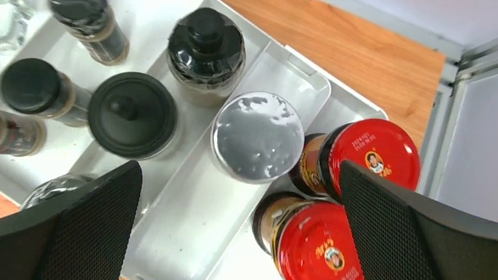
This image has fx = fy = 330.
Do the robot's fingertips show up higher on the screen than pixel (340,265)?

yes

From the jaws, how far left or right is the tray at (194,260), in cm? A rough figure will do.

left 5 centimeters

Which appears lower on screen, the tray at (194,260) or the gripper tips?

the tray at (194,260)

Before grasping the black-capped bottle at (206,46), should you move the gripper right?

no

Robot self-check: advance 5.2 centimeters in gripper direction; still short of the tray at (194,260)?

no

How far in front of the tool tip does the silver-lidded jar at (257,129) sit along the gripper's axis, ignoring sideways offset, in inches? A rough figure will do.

around 2 inches

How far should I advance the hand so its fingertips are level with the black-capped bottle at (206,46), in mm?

around 107 millimeters

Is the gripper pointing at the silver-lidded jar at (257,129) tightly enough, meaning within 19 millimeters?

no

